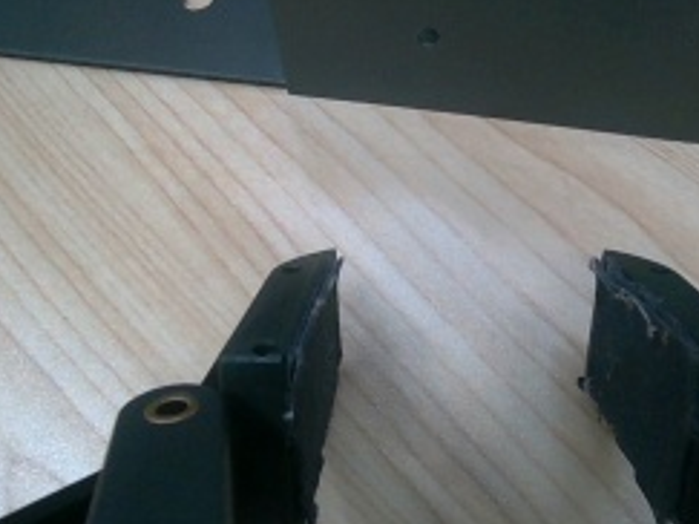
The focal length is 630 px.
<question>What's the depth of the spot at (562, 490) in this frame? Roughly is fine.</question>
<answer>about 0.10 m</answer>
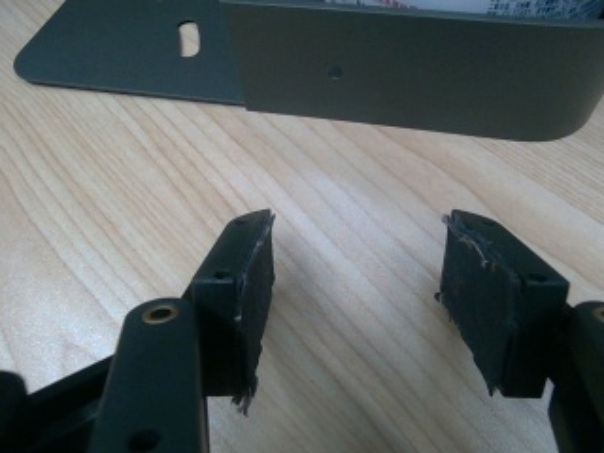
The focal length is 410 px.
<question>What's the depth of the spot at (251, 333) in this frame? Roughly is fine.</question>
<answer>about 0.07 m</answer>
